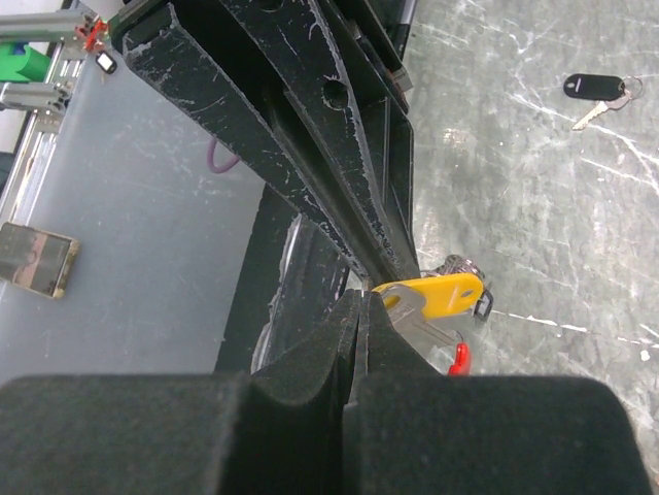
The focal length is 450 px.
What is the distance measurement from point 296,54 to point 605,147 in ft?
1.071

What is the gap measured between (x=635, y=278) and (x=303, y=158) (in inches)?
11.93

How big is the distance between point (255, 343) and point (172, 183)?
0.764 ft

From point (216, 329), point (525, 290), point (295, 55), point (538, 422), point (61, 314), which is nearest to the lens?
point (538, 422)

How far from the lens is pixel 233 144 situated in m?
0.152

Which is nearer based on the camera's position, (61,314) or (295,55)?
(295,55)

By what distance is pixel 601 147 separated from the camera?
0.352 m

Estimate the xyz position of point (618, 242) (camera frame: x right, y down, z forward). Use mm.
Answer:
(230, -4, 332)

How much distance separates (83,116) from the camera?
67.2cm

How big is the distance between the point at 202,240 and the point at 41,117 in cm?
39.9

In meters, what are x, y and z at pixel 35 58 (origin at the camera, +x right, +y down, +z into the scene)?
(-0.456, -0.296, 0.745)

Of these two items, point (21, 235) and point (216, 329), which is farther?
point (21, 235)

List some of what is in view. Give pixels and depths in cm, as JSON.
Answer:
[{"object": "black key", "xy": [597, 87], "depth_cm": 36.2}, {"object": "yellow key", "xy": [441, 294], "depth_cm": 16.3}]

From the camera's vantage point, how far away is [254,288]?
1.552ft

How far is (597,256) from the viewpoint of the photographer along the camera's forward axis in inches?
13.27

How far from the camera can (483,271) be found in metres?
0.376

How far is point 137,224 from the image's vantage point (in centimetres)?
57.4

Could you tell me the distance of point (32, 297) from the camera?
2.087 ft
